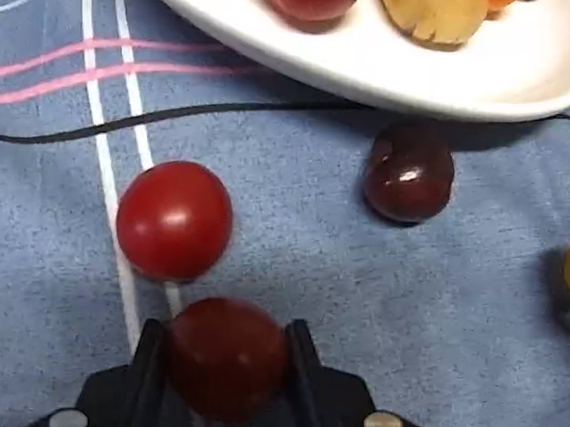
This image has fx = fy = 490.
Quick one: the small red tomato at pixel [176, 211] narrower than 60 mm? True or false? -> true
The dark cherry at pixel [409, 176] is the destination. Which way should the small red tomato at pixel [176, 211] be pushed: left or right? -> right
